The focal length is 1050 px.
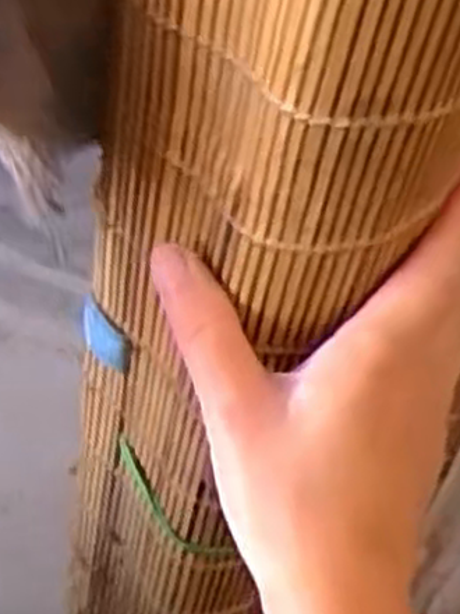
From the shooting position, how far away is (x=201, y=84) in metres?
0.308

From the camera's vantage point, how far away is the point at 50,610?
0.861 m

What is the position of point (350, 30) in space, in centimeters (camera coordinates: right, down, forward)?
(3.1, -7.0, 25.9)

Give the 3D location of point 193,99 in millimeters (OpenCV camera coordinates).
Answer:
(-11, -63, 315)

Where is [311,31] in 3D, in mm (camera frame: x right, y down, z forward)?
(21, -70, 263)

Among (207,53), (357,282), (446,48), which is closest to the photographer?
(446,48)

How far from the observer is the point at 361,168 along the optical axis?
29.4cm

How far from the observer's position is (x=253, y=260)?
0.326 m

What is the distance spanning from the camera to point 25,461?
86.2 cm

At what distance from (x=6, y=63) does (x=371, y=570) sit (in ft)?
0.614

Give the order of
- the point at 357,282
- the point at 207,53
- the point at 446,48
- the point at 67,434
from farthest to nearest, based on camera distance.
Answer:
the point at 67,434
the point at 357,282
the point at 207,53
the point at 446,48

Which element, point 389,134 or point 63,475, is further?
point 63,475

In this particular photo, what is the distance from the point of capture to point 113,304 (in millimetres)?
413

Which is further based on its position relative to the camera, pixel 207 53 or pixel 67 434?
pixel 67 434

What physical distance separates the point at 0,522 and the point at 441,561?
352mm

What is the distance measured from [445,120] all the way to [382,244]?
0.157 feet

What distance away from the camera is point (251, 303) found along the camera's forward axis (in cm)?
33.6

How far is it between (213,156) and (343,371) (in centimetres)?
7.7

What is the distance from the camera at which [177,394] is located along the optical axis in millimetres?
407

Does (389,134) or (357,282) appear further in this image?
(357,282)

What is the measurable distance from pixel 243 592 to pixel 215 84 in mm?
270

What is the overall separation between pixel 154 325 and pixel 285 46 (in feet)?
0.506

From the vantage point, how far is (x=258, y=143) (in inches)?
11.75
